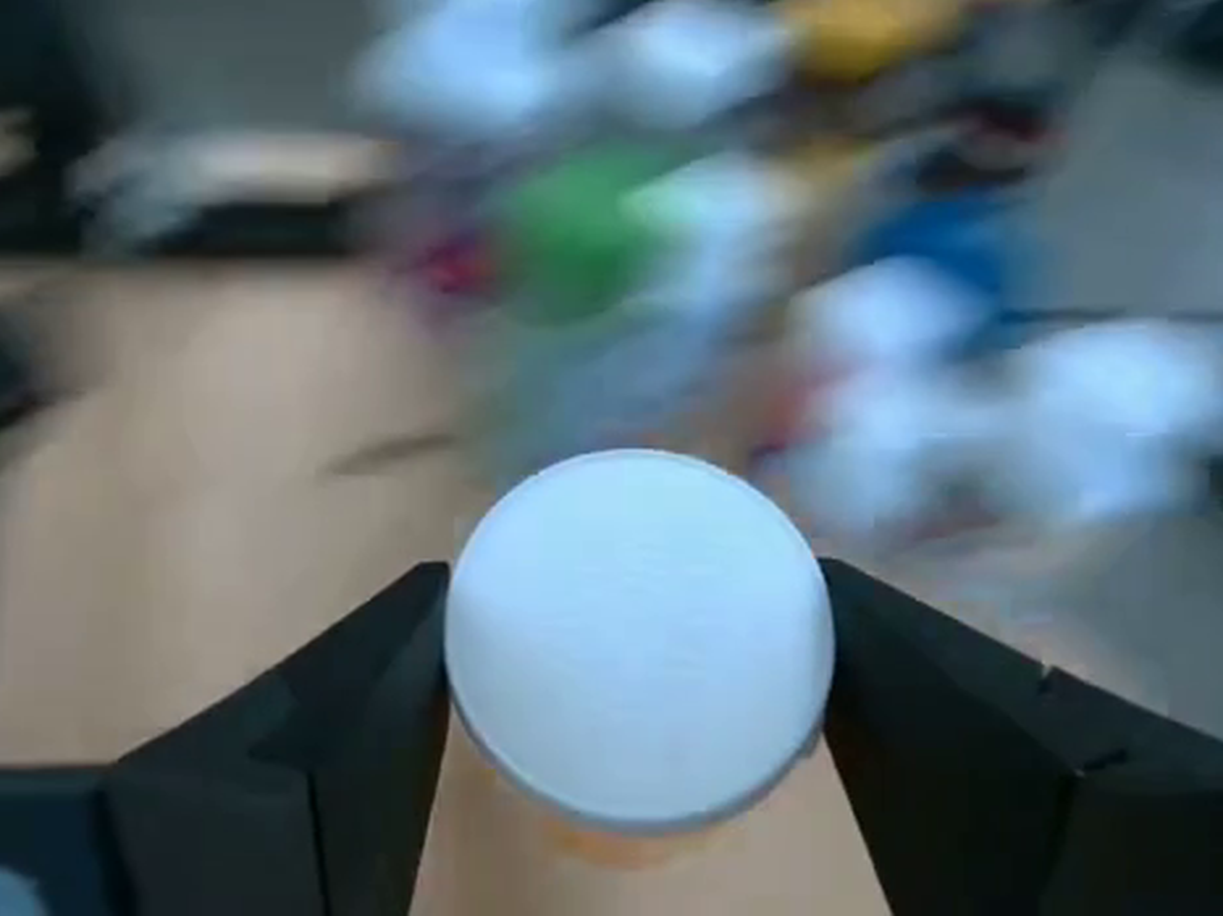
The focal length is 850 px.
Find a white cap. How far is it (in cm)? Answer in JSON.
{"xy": [639, 636], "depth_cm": 9.5}
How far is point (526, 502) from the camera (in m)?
0.103
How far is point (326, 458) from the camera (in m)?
0.467
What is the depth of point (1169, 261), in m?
2.507
